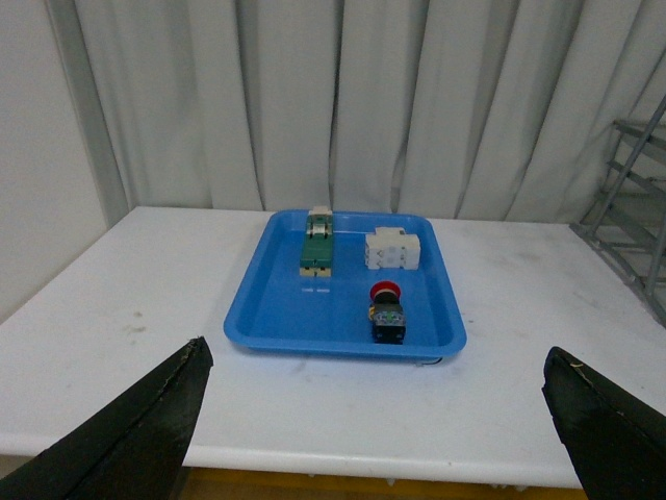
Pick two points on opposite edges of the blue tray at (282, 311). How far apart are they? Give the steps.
Real size: about 26.1 cm
Edge pixels: (245, 276), (452, 291)
Size in pixels = sqrt((452 - 245)^2 + (291 - 276)^2) = 208 px
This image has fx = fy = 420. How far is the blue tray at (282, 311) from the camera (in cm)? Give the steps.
Distance = focal length * real size / size in pixels = 420 * 26.1 / 208 = 52.7 cm
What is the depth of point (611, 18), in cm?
54.5
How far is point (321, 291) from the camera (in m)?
0.55
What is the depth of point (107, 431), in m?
0.07
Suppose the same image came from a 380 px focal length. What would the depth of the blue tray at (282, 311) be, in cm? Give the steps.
Distance = focal length * real size / size in pixels = 380 * 26.1 / 208 = 47.7 cm
